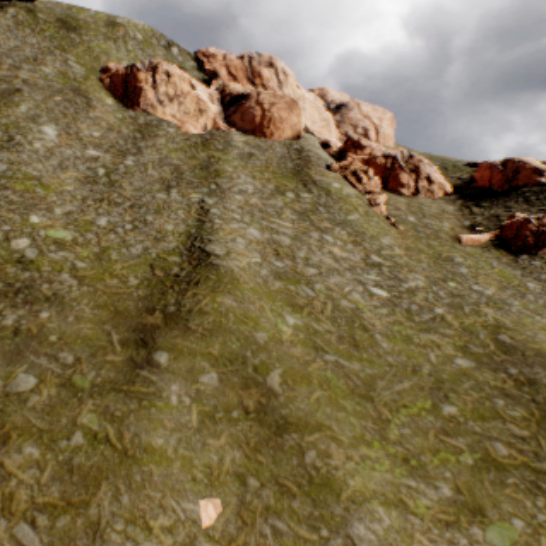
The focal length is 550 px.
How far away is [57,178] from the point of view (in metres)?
43.2

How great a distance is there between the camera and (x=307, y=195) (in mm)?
49563

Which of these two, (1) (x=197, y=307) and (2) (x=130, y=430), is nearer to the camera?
(2) (x=130, y=430)

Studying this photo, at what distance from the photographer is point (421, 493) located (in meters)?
24.6

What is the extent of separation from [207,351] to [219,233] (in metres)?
12.8

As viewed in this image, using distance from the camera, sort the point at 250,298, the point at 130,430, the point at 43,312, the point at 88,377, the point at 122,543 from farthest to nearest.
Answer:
the point at 250,298 → the point at 43,312 → the point at 88,377 → the point at 130,430 → the point at 122,543

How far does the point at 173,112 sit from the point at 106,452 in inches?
1821

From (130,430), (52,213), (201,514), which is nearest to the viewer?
(201,514)

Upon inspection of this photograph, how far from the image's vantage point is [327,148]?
64.4m

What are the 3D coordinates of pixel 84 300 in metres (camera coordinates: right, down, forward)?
(-11.07, 1.50, 31.39)

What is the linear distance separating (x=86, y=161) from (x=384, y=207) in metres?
28.2

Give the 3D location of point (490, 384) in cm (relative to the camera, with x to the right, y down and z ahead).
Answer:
(1175, 588, 3235)

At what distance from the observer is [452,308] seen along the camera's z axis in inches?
1565

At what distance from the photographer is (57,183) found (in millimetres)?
42422

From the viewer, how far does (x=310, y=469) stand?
24.2 metres

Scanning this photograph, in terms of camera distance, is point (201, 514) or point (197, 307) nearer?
point (201, 514)

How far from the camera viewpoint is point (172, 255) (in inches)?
1450

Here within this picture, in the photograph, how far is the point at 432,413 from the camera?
96.4ft

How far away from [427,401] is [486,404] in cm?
309

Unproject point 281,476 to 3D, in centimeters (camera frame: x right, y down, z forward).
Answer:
(21, 819, 2365)

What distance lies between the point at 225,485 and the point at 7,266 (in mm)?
19801

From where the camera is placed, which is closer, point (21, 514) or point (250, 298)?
point (21, 514)

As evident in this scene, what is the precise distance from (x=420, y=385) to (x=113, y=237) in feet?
72.3
